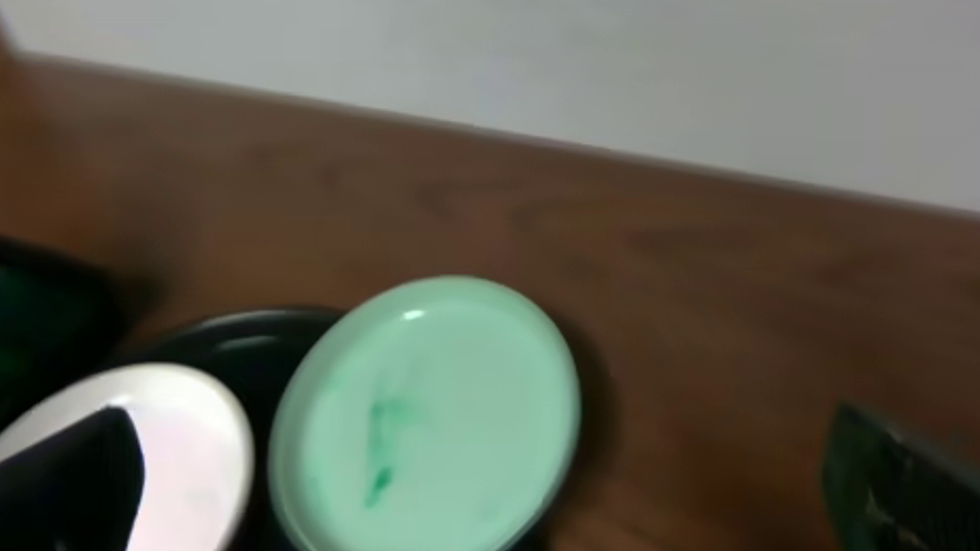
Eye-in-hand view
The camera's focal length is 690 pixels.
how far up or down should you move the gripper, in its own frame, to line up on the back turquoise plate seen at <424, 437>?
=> 221 mm down.
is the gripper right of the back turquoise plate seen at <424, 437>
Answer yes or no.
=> Yes.
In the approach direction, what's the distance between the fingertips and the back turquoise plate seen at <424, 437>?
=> 246 mm forward.
